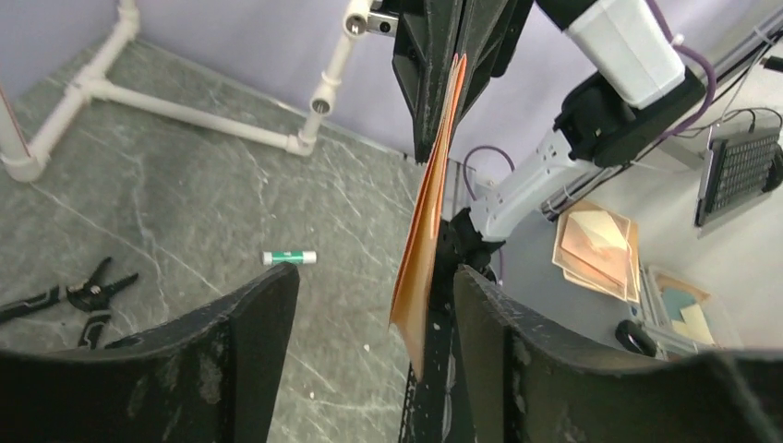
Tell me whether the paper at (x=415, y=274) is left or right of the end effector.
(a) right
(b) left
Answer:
a
